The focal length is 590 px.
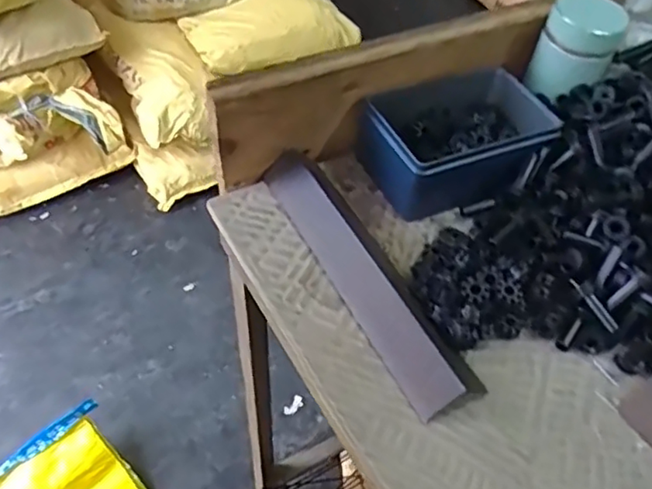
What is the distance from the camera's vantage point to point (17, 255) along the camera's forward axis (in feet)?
5.069

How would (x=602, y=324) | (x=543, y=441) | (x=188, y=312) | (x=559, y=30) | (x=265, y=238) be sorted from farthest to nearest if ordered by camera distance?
(x=188, y=312) → (x=559, y=30) → (x=265, y=238) → (x=602, y=324) → (x=543, y=441)

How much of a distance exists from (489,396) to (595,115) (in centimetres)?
26.5

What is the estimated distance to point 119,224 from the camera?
5.298 ft

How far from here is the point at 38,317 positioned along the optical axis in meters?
1.411

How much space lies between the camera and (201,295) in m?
1.442

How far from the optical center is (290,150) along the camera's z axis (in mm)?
499

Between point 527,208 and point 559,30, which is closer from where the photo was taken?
point 527,208

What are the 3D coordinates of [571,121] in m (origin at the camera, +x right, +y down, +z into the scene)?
(0.214, -0.107, 0.505)

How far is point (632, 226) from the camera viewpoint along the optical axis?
1.393 feet

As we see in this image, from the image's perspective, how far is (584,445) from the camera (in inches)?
14.33

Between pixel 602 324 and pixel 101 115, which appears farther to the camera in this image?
pixel 101 115

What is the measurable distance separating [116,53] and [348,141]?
1323mm

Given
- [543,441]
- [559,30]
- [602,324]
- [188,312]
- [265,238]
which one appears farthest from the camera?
[188,312]

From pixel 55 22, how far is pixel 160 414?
94.1 centimetres

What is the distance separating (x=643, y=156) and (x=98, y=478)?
106.3 cm

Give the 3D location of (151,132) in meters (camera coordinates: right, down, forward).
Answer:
(-0.433, -0.279, 1.465)

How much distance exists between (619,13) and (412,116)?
0.201 m

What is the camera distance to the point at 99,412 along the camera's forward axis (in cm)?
126.0

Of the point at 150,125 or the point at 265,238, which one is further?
the point at 150,125

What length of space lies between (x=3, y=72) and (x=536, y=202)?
4.394 ft

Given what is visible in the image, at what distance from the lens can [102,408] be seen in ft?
4.120

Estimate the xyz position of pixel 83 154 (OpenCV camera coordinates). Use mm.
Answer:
(-646, -240, 1575)
